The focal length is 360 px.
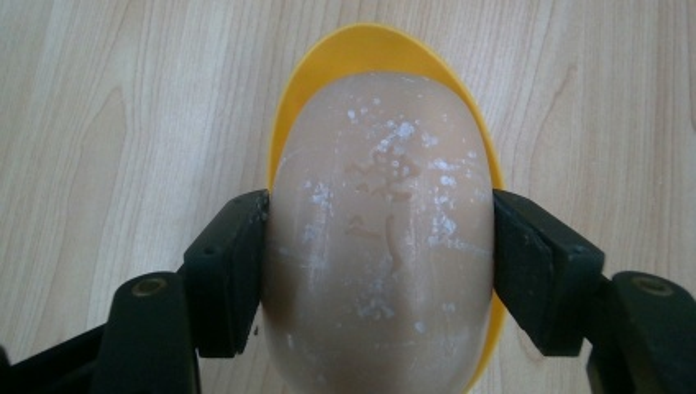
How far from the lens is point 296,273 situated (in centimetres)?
7.6

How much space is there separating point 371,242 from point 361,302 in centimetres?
1.2

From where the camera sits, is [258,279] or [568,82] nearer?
[258,279]

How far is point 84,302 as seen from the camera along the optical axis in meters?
0.172

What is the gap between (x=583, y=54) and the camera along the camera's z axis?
173 millimetres

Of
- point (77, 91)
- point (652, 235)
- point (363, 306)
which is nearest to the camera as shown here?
point (363, 306)

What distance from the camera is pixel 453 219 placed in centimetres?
7.6

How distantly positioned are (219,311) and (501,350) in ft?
0.455

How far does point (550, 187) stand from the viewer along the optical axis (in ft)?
0.547

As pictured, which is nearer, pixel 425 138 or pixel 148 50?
pixel 425 138

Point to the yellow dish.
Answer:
(361,50)

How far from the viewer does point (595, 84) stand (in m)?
0.171

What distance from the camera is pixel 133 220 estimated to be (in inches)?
6.91

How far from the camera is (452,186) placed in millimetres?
77

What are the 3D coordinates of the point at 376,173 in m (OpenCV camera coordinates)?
(0.006, -0.005, 0.075)

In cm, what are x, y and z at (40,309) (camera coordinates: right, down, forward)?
(-15.0, 5.5, 17.3)

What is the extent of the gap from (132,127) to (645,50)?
0.258 m

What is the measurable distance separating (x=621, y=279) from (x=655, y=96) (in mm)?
157
